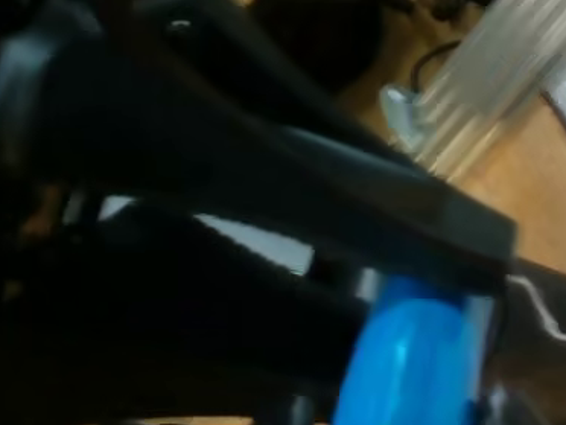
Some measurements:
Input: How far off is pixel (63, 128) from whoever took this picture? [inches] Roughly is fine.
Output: 5 in
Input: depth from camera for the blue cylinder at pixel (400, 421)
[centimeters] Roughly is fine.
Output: 9 cm
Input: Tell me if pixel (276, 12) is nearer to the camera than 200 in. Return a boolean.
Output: true
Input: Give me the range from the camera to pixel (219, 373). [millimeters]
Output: 156 mm
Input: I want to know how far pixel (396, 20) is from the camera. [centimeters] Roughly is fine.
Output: 198 cm
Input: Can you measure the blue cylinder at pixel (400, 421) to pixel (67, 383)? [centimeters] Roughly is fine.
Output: 8 cm
